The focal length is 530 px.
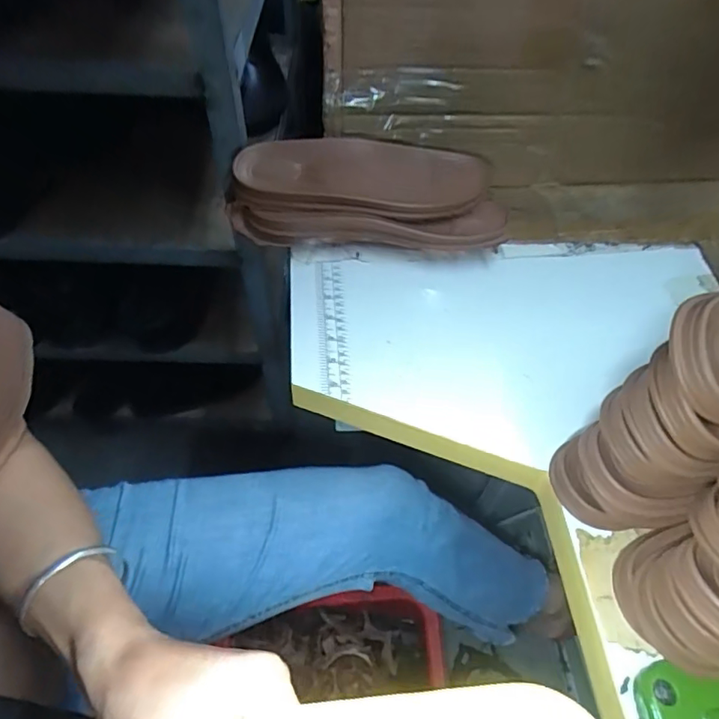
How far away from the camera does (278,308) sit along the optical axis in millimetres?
847

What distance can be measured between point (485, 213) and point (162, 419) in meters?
0.89

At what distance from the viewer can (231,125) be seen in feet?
1.94

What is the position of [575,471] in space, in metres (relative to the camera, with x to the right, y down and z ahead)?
(0.167, 0.086, 0.411)

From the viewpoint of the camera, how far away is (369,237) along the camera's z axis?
21.62 inches

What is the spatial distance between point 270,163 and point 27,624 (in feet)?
1.51

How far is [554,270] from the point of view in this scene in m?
0.59

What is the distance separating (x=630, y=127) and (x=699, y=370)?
1.508 feet

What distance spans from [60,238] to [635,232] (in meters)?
0.74

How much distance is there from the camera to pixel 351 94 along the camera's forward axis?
0.58 meters

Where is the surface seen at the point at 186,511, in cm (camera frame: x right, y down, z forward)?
(-16.7, 14.6, 51.3)

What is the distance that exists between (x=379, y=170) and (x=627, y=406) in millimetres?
360

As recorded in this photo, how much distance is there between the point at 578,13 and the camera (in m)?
0.53

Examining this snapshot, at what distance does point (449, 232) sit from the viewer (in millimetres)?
546

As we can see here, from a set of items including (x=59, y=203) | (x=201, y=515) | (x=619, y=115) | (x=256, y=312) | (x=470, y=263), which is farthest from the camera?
(x=256, y=312)

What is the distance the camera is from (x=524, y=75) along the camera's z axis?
0.58m

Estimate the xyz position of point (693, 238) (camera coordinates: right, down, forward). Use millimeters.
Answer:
(376, -136, 601)

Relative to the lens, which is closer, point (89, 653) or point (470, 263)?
point (89, 653)

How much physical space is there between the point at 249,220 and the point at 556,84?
0.37 meters

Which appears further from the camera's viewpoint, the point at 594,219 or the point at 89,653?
the point at 594,219

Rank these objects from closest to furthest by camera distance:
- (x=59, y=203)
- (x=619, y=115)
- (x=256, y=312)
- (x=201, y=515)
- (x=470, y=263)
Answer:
(x=201, y=515)
(x=470, y=263)
(x=619, y=115)
(x=59, y=203)
(x=256, y=312)

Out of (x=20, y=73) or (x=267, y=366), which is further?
(x=267, y=366)

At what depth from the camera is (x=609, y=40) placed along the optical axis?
57.6 cm
